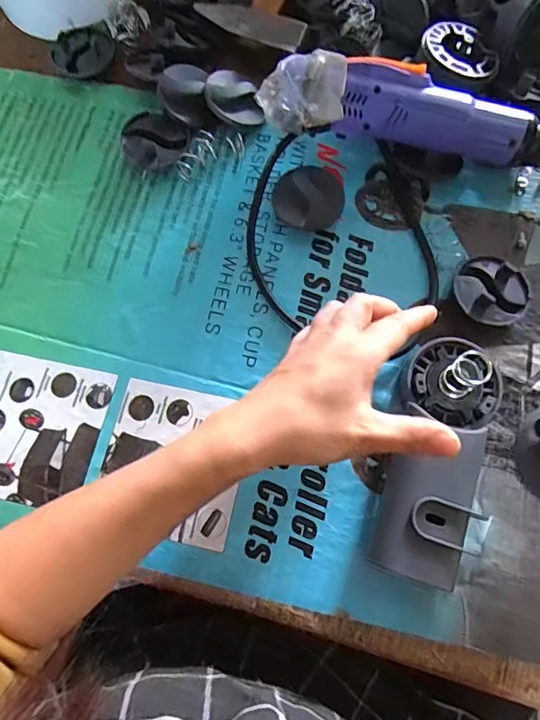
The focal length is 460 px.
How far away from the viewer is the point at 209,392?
34.8 cm

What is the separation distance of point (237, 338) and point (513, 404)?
0.692 feet

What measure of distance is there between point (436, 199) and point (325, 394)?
228 mm

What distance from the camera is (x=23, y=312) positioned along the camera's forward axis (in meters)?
0.374

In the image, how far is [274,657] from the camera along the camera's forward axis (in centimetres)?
35.4

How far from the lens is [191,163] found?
1.292 feet

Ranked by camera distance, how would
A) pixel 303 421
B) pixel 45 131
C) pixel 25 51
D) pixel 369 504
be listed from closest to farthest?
pixel 303 421 → pixel 369 504 → pixel 45 131 → pixel 25 51

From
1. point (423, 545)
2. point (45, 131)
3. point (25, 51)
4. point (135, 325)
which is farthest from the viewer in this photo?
point (25, 51)

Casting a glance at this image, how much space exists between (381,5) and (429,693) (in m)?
0.602

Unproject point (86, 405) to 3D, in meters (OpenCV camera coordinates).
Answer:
(-0.138, 0.034, 0.348)

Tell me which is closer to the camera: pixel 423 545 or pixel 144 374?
pixel 423 545

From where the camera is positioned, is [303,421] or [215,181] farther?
[215,181]

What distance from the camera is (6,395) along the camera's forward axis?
1.152ft

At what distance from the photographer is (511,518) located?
12.65 inches

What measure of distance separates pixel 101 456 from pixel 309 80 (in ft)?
1.020

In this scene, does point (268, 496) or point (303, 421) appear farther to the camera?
point (268, 496)

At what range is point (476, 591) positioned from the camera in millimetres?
308

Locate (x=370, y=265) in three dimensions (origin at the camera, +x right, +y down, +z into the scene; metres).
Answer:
(0.080, -0.075, 0.370)

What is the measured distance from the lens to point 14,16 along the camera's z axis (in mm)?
440

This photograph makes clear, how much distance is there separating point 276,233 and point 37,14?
0.306m

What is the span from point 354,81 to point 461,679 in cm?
41.1

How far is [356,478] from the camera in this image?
1.076ft

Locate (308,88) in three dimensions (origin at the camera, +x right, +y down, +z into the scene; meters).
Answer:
(0.028, -0.197, 0.337)
